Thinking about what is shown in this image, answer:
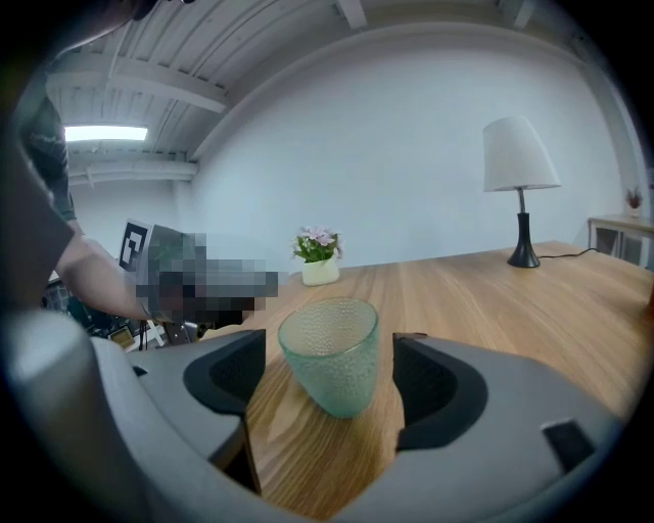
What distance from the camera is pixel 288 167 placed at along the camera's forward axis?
1182mm

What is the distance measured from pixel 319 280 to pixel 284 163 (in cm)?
119.2

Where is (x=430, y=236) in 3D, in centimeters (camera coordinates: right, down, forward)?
(69.4, -14.8, 92.0)

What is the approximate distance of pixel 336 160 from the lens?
40.32 inches

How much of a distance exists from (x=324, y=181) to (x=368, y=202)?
377 mm

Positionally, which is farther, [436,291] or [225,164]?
[225,164]

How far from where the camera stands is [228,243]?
69.52 inches

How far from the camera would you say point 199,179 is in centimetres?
174.1

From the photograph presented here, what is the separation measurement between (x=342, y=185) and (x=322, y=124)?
543 mm

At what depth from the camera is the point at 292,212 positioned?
1.286m

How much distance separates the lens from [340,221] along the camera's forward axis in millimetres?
1140

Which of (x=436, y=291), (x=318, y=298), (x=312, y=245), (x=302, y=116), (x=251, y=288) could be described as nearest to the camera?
(x=251, y=288)

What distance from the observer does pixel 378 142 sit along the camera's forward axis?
879mm

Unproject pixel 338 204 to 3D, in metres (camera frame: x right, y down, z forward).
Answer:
(0.082, -0.401, 1.113)

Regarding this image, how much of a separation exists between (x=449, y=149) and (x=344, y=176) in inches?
29.31

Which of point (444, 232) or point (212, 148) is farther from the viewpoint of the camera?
point (212, 148)

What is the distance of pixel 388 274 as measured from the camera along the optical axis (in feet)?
1.432

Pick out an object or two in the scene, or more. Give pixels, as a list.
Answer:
- cup [329, 352]
